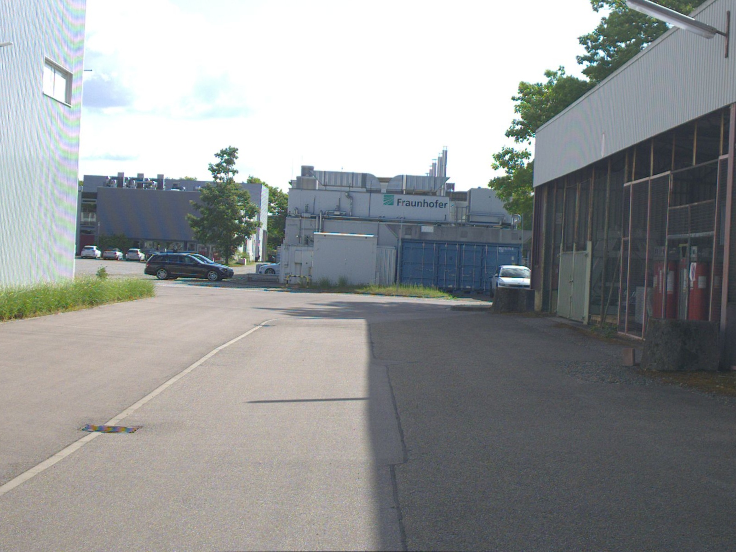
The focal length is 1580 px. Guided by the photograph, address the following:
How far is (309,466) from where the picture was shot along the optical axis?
1164 centimetres

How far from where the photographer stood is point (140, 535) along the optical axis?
339 inches

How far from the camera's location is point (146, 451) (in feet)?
41.4

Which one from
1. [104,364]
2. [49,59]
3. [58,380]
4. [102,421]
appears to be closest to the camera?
[102,421]

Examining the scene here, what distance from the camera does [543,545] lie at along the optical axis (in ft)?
27.8

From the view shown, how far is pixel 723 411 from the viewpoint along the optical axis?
16773 mm

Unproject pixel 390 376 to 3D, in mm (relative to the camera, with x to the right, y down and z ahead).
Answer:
(303, 1327, 20923)

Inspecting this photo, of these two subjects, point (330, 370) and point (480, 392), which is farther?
point (330, 370)

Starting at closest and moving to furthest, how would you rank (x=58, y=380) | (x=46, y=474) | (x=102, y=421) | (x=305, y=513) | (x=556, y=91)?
(x=305, y=513) < (x=46, y=474) < (x=102, y=421) < (x=58, y=380) < (x=556, y=91)

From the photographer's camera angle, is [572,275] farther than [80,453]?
Yes

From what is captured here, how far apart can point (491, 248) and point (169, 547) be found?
6980 centimetres

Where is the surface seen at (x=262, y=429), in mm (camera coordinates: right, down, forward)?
(-965, 1390, 14373)

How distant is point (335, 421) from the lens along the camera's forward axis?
15.2 metres

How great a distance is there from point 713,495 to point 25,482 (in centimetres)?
465

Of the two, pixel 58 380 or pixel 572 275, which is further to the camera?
pixel 572 275

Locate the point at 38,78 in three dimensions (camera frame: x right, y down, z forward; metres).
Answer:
(-8.61, -5.13, 41.04)

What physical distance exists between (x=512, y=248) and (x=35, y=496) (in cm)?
6818

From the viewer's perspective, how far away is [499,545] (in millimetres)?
8490

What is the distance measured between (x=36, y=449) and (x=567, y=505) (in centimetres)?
467

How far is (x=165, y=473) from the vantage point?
37.3 feet

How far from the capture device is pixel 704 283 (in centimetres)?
2695

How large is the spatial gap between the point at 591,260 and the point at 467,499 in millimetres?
31437

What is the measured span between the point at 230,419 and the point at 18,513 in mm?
5803
